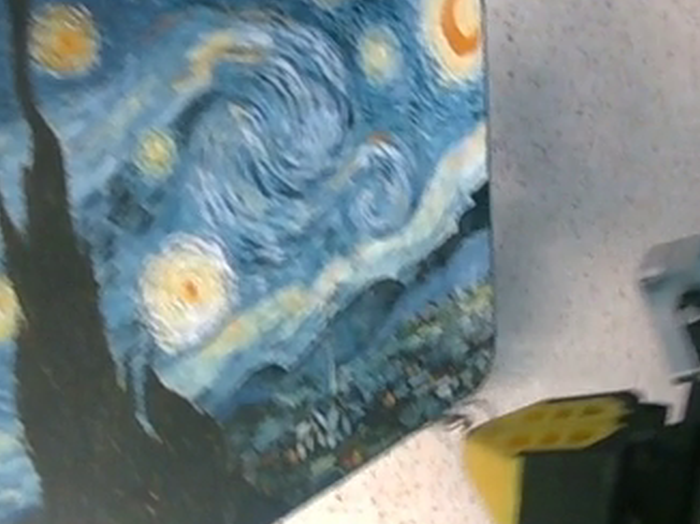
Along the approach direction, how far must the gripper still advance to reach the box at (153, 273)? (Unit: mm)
about 66 millimetres
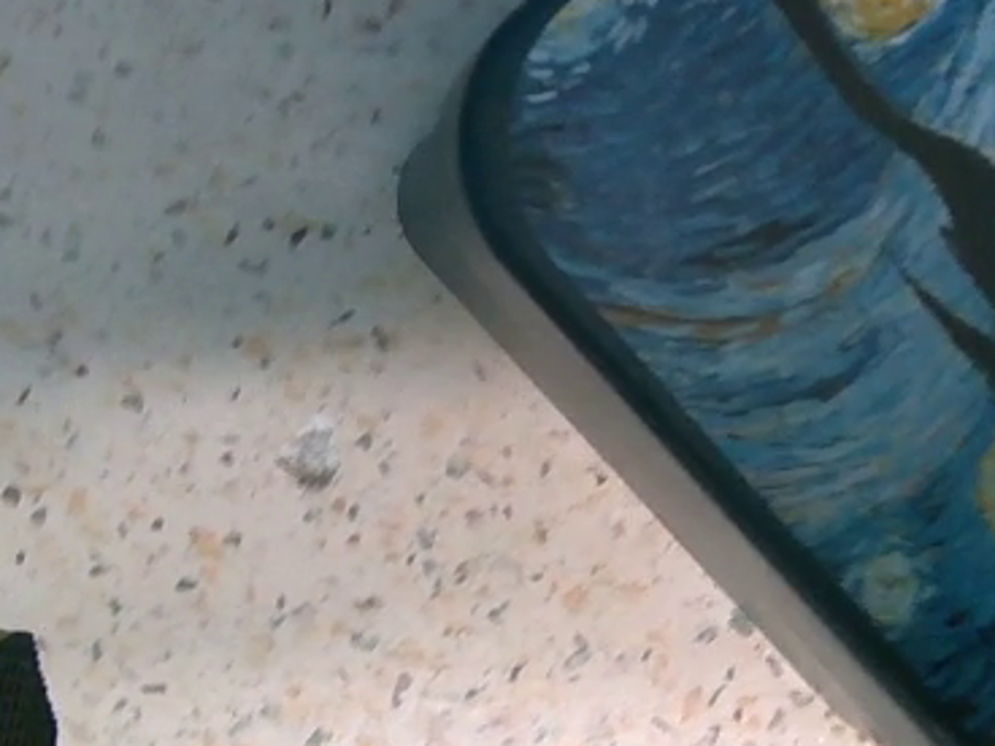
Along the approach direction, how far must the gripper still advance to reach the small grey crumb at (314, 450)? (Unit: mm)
about 57 millimetres
